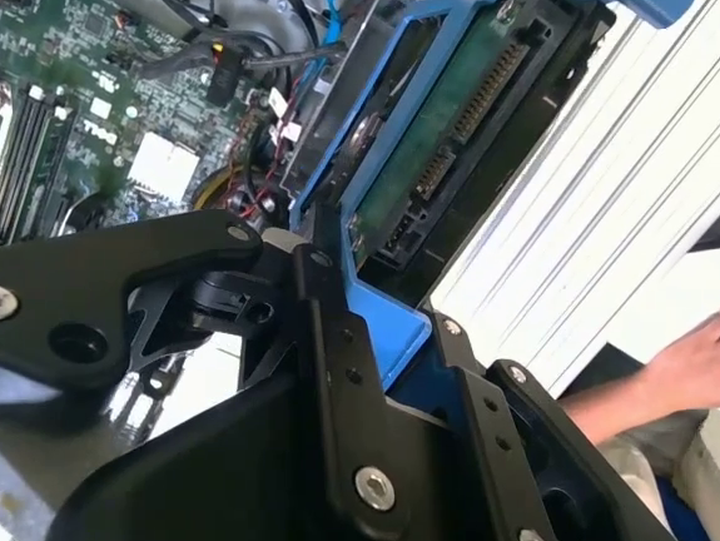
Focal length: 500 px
The estimated depth of the spot at 514,401 from the camera is 11.2 cm.
Of the spot at 294,395 and the disk @ 446,107, the lower depth value goes to the spot at 294,395.
A straight line from the disk @ 446,107 to the spot at 514,401 would be 7.9 cm long.
The spot at 497,322 appears at a camera distance of 52.1 cm.
The spot at 599,507 sits 9.0 cm from the camera.
The spot at 457,183 appears at a camera distance of 13.4 cm.
When the spot at 591,170 and the spot at 261,148 are compared by distance to the camera, the closer is the spot at 261,148.
The Euclidean distance from the spot at 261,148 to the spot at 294,395 measures 30.6 cm.
